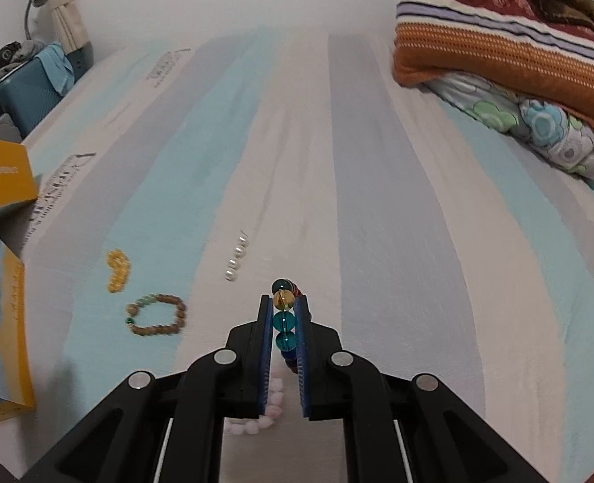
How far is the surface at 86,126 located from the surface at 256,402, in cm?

78.3

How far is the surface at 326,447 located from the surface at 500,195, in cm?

44.3

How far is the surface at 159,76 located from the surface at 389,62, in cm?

70.6

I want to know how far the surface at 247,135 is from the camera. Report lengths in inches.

17.4

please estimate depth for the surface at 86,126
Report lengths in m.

0.516

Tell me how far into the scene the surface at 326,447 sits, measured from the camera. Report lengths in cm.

17.9

